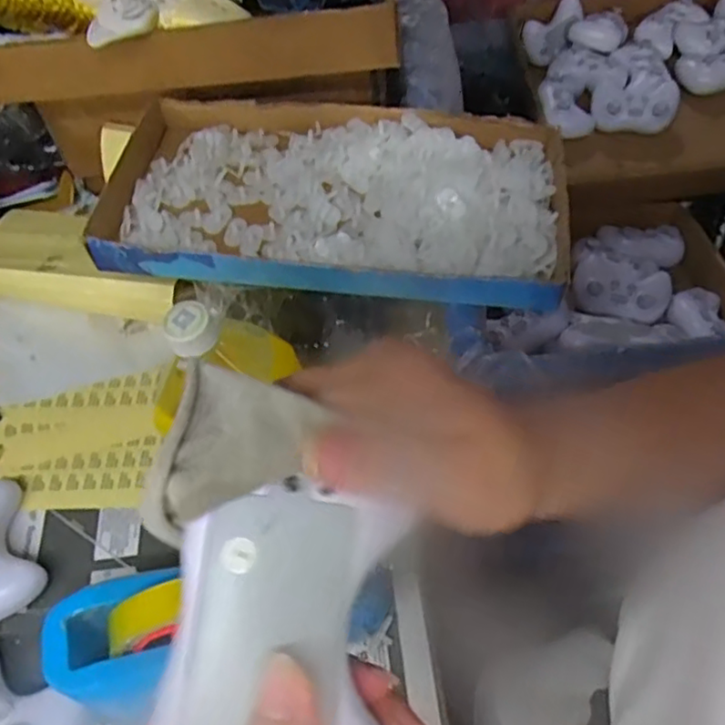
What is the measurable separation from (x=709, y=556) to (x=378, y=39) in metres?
0.47

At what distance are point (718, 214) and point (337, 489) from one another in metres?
0.93

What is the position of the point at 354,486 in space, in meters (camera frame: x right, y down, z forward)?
(-0.002, 0.036, 0.181)

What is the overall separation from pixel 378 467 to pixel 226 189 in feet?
1.44

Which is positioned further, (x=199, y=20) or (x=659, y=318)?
(x=659, y=318)

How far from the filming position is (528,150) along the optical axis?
56.9 centimetres

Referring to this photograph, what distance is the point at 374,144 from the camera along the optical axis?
556mm

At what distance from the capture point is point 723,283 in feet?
2.75

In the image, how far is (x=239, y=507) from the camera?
17.5 cm

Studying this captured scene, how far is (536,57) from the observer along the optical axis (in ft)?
3.21

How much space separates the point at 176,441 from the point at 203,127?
513 mm

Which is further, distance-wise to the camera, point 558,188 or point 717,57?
point 717,57

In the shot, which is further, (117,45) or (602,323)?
(602,323)

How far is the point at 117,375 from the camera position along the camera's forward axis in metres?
0.61

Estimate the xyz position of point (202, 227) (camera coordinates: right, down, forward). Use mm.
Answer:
(-135, -114, 534)

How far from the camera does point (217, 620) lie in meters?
0.17

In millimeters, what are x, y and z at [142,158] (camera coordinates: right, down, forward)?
(-197, -183, 569)

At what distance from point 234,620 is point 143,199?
1.479ft

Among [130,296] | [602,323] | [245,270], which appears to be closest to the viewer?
[245,270]

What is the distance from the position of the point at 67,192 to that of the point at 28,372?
24.3 centimetres

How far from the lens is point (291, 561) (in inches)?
6.95

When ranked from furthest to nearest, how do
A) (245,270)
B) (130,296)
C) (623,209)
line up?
(623,209) > (130,296) > (245,270)

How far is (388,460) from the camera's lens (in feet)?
0.60
